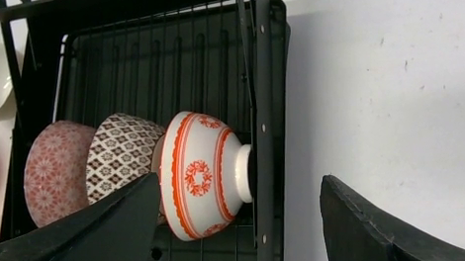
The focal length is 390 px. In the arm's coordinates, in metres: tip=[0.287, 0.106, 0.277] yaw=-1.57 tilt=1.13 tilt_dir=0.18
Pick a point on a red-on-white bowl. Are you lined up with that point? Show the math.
Red-on-white bowl: pixel (205, 187)
Going straight down, the gripper lands at: (340, 208)
Gap right in the image ≈ -0.081 m
Gap up in the image ≈ 0.012 m
Image right, in the arm's axes = (cos(yaw), sin(yaw)) = (cos(-1.57), sin(-1.57)) = (0.001, -1.000)
Image up, in the arm's axes = (-sin(yaw), cos(yaw)) = (1.000, 0.001)
Move = gap right * image right + gap up * image up = -0.081 * (0.001, -1.000) + 0.012 * (1.000, 0.001) = (0.012, 0.081) m
Target = tip + move = (0.287, 0.106) + (0.012, 0.081) = (0.299, 0.187) m
Length of the move = sqrt(0.012^2 + 0.081^2) = 0.082 m
Lined up (within 0.02 m)? 0.082 >= 0.02, so no
